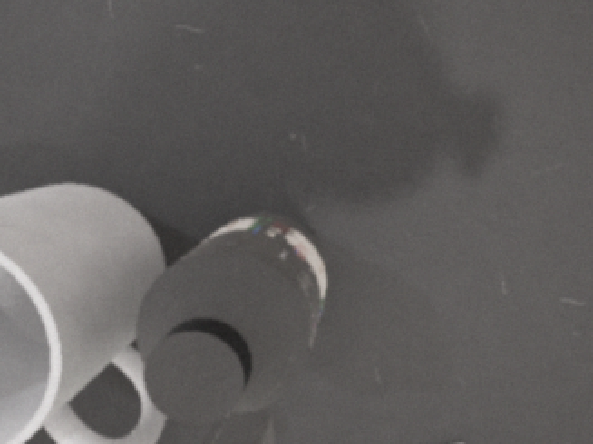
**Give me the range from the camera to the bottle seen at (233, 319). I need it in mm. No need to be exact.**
I'd say 218 millimeters.

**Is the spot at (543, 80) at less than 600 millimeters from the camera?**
yep

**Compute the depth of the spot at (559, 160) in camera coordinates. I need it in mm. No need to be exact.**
About 299 millimeters from the camera.

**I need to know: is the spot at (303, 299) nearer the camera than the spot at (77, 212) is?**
yep

